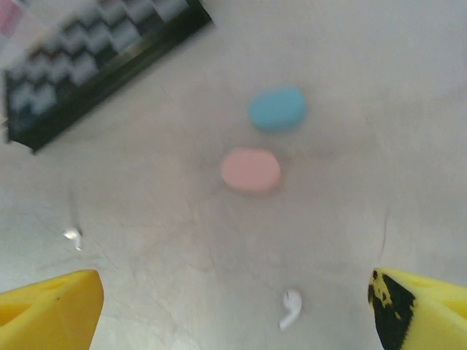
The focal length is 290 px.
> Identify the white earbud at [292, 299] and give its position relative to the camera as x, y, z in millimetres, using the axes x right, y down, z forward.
(55, 108, 250)
